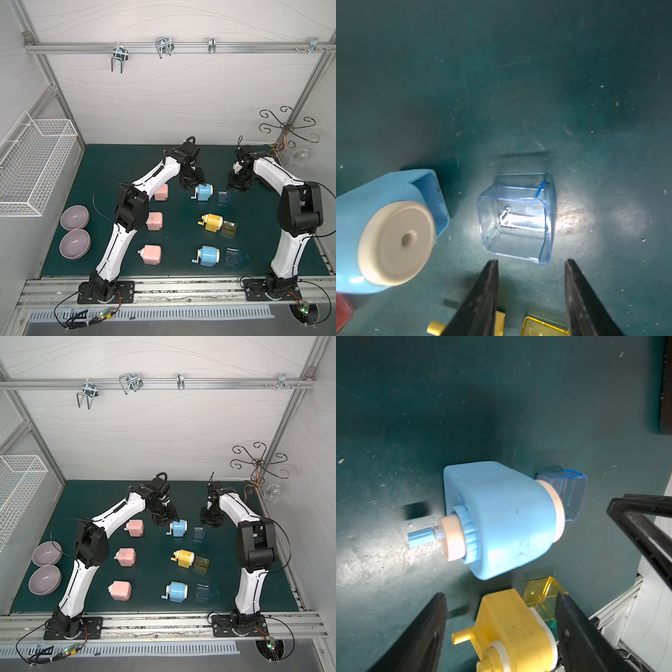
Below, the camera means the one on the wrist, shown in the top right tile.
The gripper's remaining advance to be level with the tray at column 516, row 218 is 7.5 cm.
